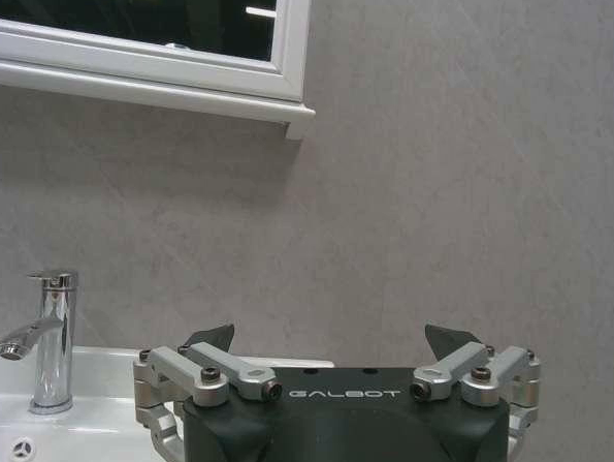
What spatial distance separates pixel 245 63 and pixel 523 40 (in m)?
0.536

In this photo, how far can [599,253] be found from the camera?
2.493ft

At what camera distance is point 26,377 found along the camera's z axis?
1.915 feet

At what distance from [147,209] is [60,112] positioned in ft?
0.654

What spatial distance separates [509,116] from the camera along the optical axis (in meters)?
0.739

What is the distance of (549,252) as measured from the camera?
2.441 ft

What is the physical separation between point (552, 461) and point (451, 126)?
0.655 metres

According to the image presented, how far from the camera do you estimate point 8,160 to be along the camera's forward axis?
0.616m

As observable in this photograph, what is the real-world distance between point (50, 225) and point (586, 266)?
3.091 ft

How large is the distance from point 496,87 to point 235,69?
1.582 feet

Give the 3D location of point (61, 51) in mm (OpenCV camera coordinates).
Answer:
(-320, -234, 528)

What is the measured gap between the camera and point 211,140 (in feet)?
2.168

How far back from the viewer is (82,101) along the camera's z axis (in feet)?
2.083

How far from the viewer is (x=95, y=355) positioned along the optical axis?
60.2cm

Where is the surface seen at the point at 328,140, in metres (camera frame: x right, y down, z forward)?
(0.037, -0.154, 0.689)

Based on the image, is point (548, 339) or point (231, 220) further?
point (548, 339)

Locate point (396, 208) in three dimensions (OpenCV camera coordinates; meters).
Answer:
(0.156, -0.039, 0.702)

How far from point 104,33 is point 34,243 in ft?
1.076

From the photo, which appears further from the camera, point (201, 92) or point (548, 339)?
point (548, 339)

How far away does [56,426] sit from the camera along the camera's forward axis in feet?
1.659

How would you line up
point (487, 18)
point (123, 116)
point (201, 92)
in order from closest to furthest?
point (201, 92)
point (123, 116)
point (487, 18)

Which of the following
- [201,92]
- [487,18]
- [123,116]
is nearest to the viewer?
[201,92]

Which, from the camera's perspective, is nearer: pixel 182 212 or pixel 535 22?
pixel 182 212
